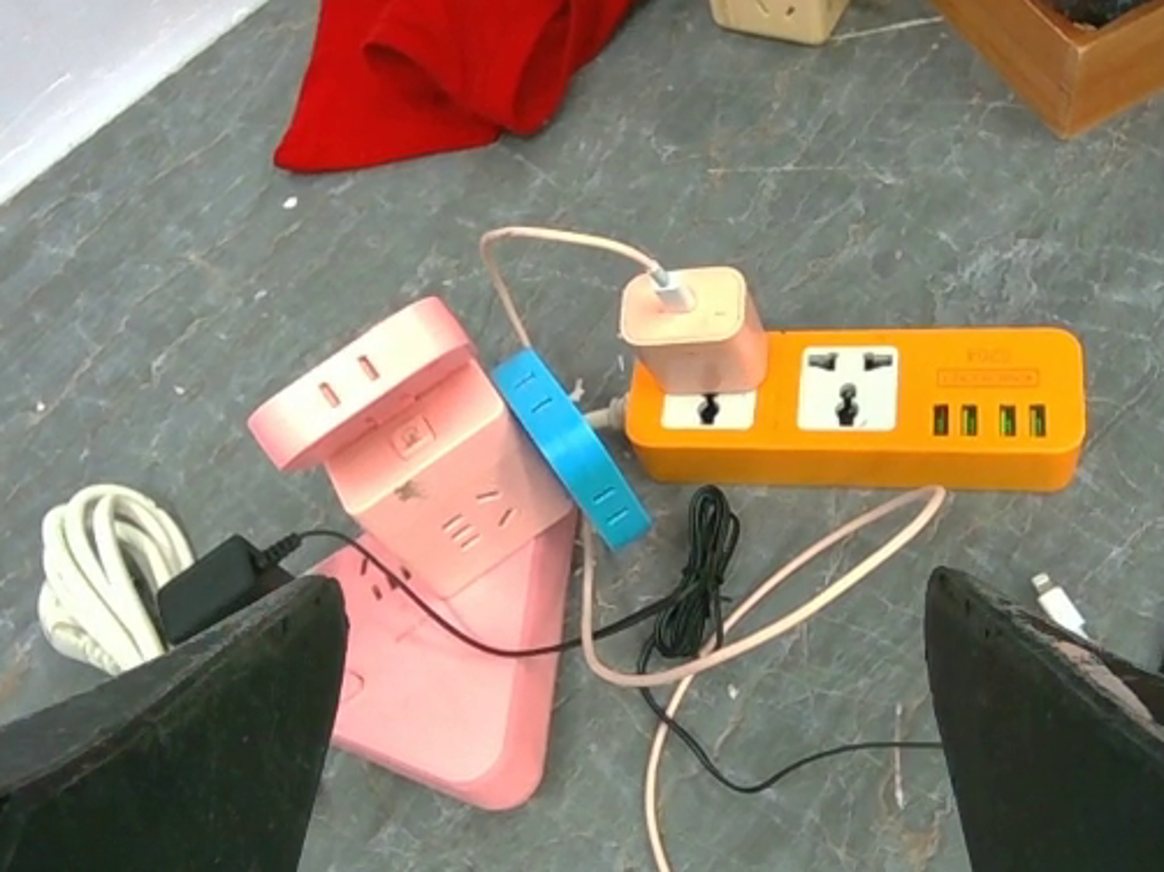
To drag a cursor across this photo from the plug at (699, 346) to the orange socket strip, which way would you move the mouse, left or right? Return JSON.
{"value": "right"}
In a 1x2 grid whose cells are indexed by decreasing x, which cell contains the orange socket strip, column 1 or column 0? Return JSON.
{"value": "column 0"}
